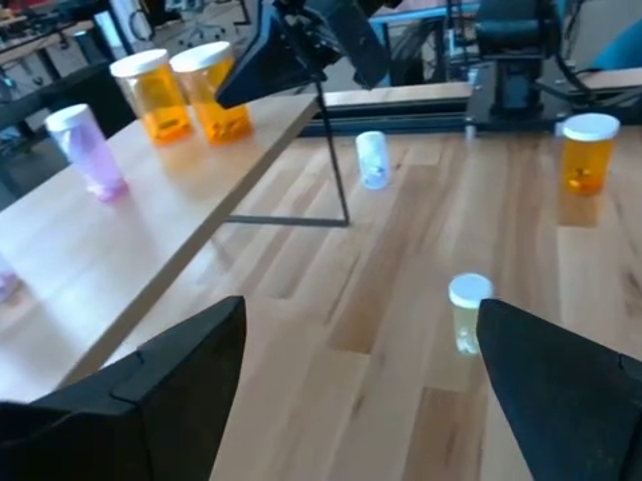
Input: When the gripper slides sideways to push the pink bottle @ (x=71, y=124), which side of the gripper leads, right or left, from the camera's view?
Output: left
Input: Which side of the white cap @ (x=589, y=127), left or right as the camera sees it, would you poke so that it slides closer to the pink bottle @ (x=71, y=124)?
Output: right
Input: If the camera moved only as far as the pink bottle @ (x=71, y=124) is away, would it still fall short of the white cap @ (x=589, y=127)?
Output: yes
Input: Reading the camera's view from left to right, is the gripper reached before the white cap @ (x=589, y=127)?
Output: yes
